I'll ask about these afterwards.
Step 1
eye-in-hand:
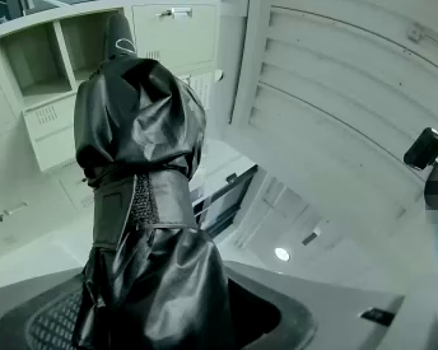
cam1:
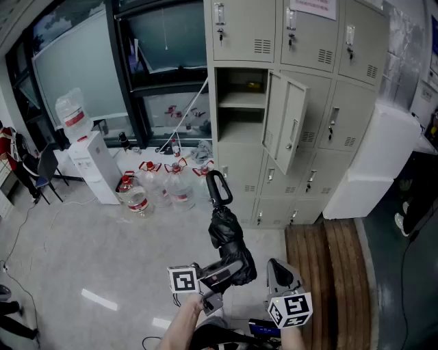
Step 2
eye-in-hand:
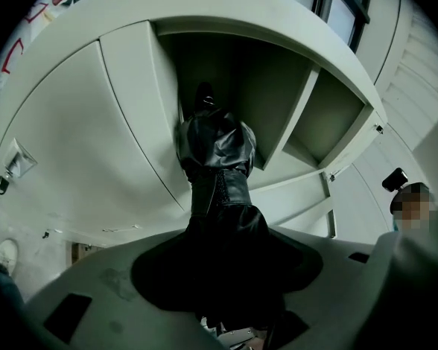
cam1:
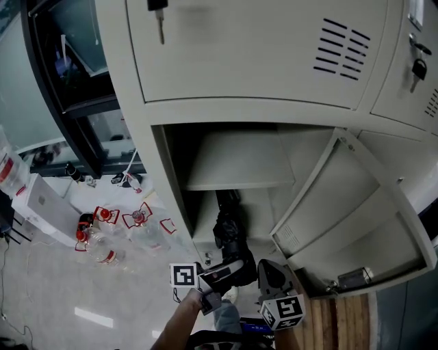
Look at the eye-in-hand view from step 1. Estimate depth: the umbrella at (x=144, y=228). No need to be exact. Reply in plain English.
Estimated at 3 inches.

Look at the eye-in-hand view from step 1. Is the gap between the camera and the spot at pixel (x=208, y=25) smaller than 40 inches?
yes

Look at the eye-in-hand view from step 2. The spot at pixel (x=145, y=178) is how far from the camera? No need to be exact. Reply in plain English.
That's 5 inches.

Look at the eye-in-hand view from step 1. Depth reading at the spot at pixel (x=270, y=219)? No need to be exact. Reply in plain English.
Close to 192 inches.

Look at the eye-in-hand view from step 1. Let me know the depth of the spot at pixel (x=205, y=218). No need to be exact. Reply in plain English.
152 inches, roughly.

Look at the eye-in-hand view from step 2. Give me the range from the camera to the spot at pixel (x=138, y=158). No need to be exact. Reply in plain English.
Looks like 4 inches.

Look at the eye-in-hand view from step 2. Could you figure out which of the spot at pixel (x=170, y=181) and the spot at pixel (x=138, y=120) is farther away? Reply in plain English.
Farther: the spot at pixel (x=170, y=181)

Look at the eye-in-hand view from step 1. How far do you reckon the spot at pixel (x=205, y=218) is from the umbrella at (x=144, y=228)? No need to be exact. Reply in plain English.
Somewhere around 153 inches.

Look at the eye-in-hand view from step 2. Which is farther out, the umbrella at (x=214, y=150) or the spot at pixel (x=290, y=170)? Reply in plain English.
The spot at pixel (x=290, y=170) is further away.

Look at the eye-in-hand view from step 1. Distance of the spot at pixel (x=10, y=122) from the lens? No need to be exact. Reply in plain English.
I'd estimate 14 inches.

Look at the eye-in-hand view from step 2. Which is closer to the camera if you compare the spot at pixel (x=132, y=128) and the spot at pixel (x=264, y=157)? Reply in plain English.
Should be the spot at pixel (x=132, y=128).

